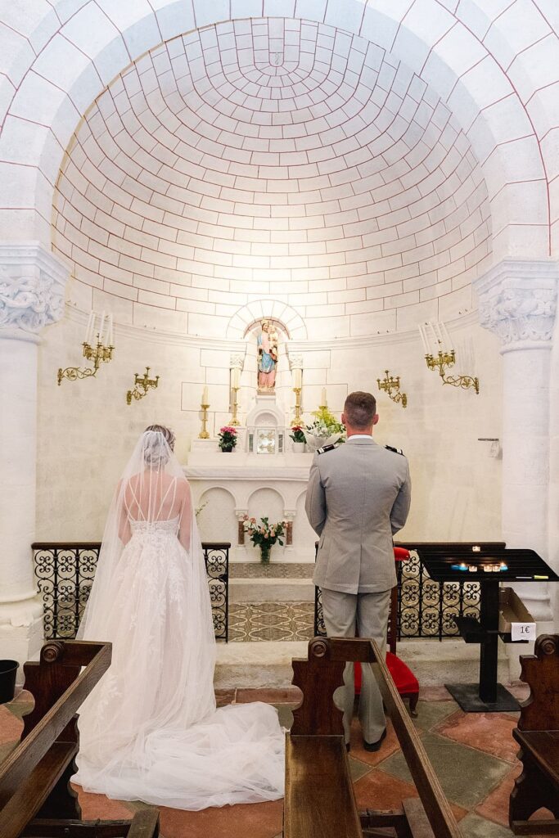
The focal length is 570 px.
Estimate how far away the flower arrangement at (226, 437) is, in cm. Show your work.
Opposite edges: (228, 425), (228, 452)
Actual span ≈ 37.7 cm
Apparent span = 452 − 425 = 27 px
Distance from the camera = focal length × actual span / apparent span = 570 × 37.7 / 27 = 795.9 cm
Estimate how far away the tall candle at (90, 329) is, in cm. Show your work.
Opposite edges: (93, 311), (87, 343)
Actual span ≈ 37.6 cm
Apparent span = √((93 − 87)² + (343 − 311)²) = 33 px
Distance from the camera = focal length × actual span / apparent span = 570 × 37.6 / 33 = 649.5 cm
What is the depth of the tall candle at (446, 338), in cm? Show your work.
Opposite edges: (441, 322), (450, 350)
Actual span ≈ 36.3 cm
Apparent span = √((450 − 441)² + (350 − 322)²) = 29 px
Distance from the camera = focal length × actual span / apparent span = 570 × 36.3 / 29 = 713.5 cm
